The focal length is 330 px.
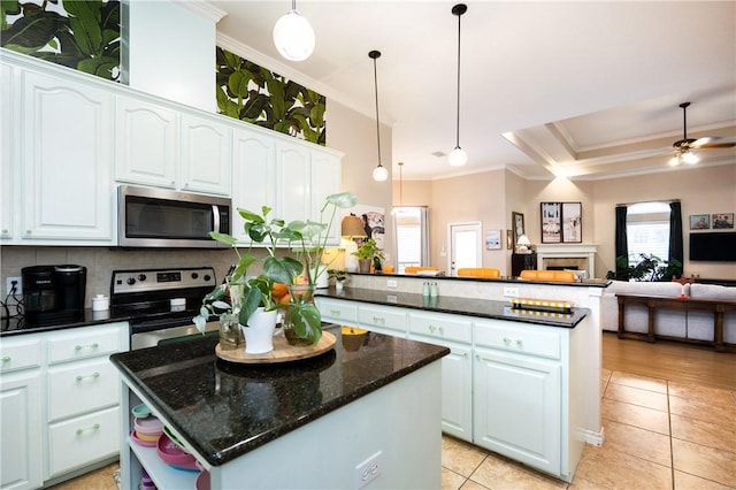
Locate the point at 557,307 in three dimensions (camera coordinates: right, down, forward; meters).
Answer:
(1.22, 0.41, 2.17)

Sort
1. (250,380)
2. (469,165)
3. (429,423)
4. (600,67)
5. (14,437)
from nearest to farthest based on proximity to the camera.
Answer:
(250,380) → (429,423) → (14,437) → (600,67) → (469,165)

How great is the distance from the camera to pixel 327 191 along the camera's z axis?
11.7 ft

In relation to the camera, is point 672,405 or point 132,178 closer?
point 132,178

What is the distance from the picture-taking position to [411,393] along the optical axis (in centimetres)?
119

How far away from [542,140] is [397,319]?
5.22 m

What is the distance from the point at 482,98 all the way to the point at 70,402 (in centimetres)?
473

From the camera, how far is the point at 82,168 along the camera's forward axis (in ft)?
6.72

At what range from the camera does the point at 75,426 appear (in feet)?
6.23

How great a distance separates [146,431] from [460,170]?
24.9ft

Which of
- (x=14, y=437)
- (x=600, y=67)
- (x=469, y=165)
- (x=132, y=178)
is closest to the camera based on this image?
(x=14, y=437)

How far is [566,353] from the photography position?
1857 millimetres

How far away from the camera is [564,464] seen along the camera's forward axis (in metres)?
1.90

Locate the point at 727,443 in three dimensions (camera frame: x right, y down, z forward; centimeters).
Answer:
(248, 137, 231)

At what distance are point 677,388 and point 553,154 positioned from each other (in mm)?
4905

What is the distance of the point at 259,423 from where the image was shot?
2.53 ft

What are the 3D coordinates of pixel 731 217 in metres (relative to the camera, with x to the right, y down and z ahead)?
(7.17, -0.53, 6.60)

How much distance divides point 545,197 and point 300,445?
29.2 feet

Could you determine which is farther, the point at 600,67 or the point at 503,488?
the point at 600,67

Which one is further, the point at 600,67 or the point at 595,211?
the point at 595,211

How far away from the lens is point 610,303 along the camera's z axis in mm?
4941

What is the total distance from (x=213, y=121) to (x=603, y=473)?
3.62 m

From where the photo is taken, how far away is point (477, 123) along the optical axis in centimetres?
501
